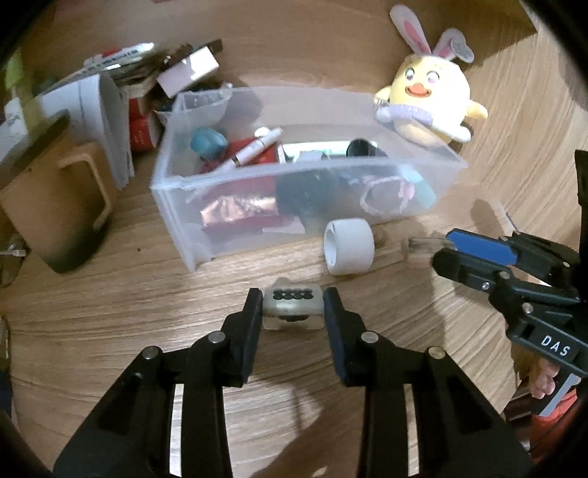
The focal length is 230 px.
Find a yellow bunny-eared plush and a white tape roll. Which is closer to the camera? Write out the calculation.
Yellow bunny-eared plush: pixel (428, 105), depth ≈ 26.2 cm
White tape roll: pixel (349, 247), depth ≈ 13.8 cm
Compare the depths: 13.8 < 26.2
Answer: white tape roll
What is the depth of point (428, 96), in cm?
25.6
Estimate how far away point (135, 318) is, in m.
0.12
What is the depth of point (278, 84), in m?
0.31
